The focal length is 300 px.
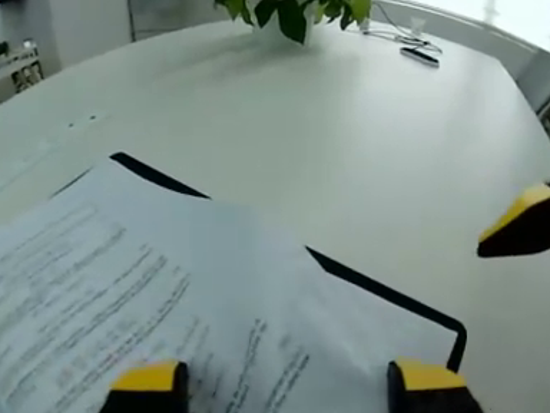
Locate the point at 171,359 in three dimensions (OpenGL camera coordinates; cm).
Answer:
(-4.7, -6.7, -11.8)

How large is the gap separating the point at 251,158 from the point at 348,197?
0.298ft

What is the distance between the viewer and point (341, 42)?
2.359 feet

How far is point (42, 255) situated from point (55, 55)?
2.651 m

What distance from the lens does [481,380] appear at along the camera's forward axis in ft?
0.364

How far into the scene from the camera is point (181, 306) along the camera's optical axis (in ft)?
0.458

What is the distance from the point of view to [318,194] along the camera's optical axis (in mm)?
222

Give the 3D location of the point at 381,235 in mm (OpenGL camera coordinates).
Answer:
(70, -19, -190)

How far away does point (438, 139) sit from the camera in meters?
0.302

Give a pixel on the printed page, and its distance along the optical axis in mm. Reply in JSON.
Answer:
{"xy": [112, 298], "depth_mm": 141}

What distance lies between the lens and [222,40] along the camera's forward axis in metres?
0.713

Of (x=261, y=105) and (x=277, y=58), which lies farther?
(x=277, y=58)

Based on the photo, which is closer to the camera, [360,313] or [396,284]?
[360,313]

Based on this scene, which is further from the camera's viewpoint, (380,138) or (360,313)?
(380,138)

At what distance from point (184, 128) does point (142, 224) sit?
0.153 metres

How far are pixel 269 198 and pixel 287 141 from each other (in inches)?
3.43

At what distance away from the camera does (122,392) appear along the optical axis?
0.244 ft

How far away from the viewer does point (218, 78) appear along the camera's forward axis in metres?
0.439
